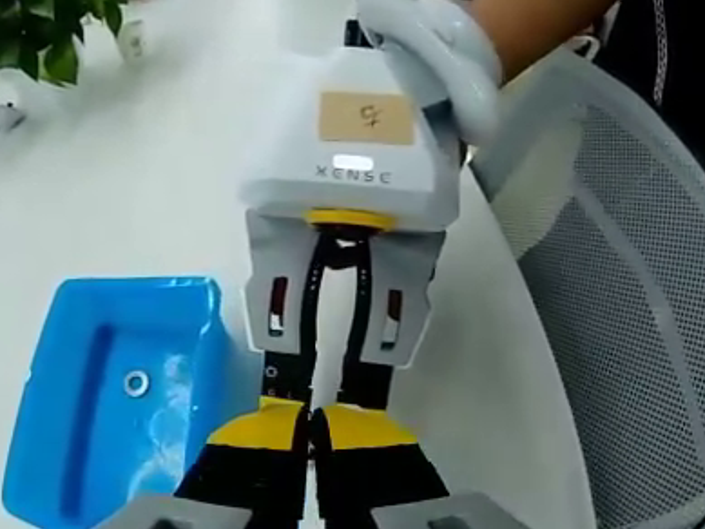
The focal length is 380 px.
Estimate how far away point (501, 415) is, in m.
0.204
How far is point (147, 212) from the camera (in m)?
0.351
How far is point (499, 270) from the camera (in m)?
0.284
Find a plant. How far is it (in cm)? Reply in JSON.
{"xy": [29, 9], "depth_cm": 34.8}
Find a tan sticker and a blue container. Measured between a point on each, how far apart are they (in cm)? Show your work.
Tan sticker: pixel (379, 118), depth ≈ 9.6 cm
Blue container: pixel (125, 395), depth ≈ 22.3 cm
Gap across the image ≈ 20.0 cm
Depth gap = 22.3 - 9.6 = 12.7 cm
Total distance = sqrt(gap across the image^2 + depth gap^2) = sqrt(20.0^2 + 12.7^2) = 23.7 cm
